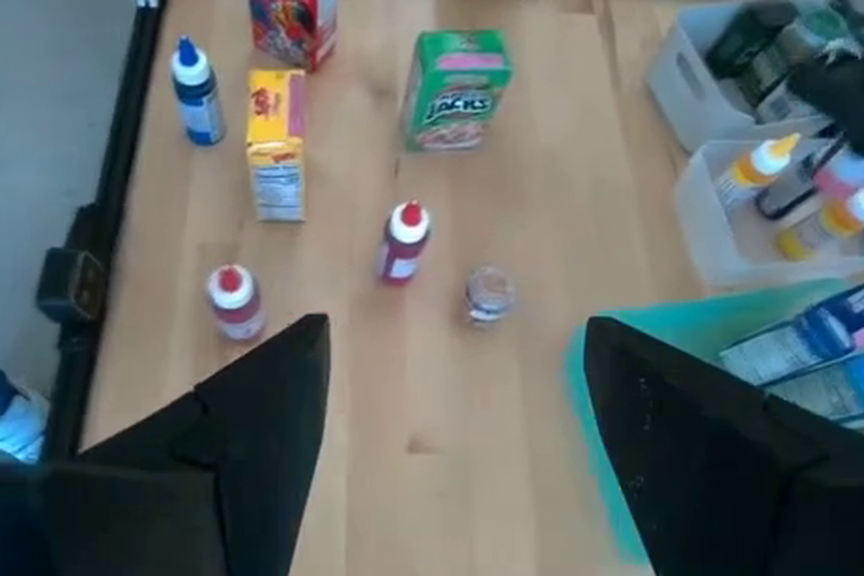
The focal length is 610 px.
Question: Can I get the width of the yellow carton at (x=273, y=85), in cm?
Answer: Approx. 3.7 centimetres.

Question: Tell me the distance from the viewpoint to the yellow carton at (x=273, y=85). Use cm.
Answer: Approx. 44.3 centimetres.

